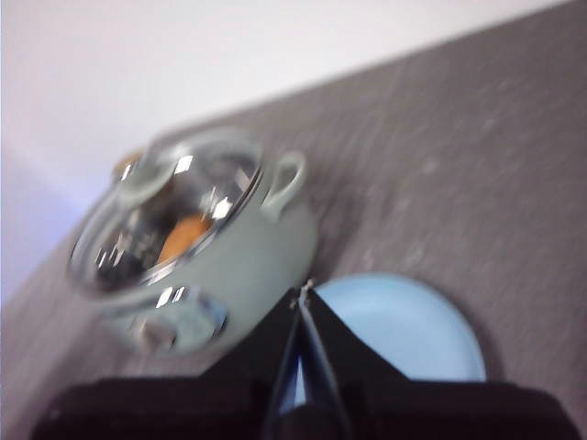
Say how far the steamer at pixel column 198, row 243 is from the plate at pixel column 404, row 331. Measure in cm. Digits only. 18.8
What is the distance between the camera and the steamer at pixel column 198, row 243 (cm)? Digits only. 34.4
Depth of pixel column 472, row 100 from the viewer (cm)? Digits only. 53.5
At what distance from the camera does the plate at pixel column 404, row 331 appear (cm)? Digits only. 35.1
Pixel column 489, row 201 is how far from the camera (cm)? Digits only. 40.9
